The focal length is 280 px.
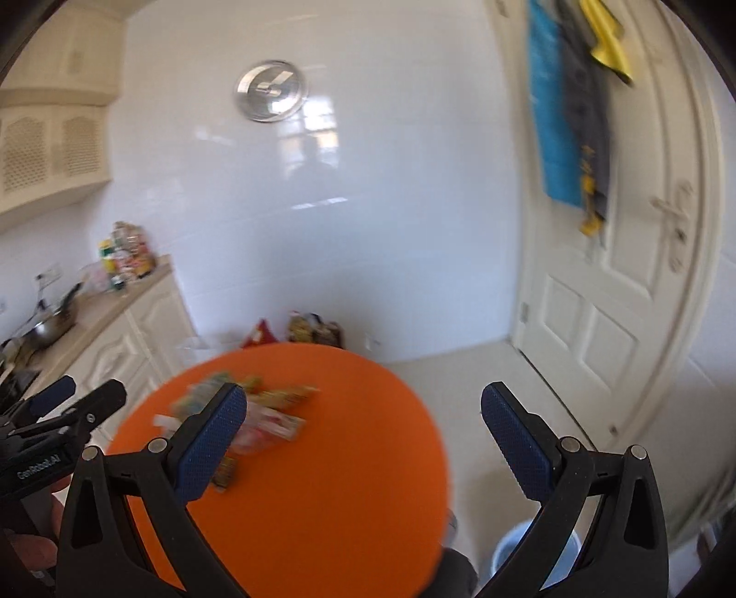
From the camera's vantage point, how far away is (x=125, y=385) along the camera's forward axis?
74.8cm

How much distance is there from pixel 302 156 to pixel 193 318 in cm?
99.3

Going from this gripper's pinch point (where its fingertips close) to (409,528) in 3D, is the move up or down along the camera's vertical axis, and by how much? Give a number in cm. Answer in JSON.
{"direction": "down", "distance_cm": 20.0}

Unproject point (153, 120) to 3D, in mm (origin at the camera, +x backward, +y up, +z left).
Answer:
(-850, 867, 983)

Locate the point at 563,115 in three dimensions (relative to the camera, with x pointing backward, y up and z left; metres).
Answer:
(-0.629, 0.655, -0.700)

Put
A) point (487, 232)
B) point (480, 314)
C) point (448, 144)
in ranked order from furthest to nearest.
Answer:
1. point (480, 314)
2. point (487, 232)
3. point (448, 144)

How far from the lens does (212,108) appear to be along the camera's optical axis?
2.948ft

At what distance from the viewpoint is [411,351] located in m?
1.568

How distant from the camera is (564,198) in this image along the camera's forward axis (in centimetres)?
80.7

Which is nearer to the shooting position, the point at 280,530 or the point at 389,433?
the point at 280,530

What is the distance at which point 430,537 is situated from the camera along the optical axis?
0.213 metres

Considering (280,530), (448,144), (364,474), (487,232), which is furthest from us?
(487,232)

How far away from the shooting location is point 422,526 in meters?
0.226

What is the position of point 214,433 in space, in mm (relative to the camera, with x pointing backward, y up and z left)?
(-79, -44, 50)

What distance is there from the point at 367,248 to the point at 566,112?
1031mm

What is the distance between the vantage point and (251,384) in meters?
0.455

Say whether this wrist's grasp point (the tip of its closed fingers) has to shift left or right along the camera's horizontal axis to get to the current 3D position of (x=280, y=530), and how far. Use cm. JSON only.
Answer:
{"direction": "left", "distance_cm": 9.4}

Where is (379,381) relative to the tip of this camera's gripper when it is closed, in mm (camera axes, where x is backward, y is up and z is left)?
(-326, -90, -28)

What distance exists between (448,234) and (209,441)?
134.6 cm

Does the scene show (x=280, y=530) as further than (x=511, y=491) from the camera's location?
No

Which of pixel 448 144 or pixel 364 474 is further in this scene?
pixel 448 144

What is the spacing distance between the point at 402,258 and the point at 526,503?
119.5 centimetres

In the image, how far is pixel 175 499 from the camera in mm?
44

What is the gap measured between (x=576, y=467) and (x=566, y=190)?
1106 mm

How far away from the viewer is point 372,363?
499mm

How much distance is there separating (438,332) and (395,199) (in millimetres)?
759

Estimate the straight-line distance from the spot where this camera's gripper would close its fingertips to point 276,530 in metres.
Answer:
0.269
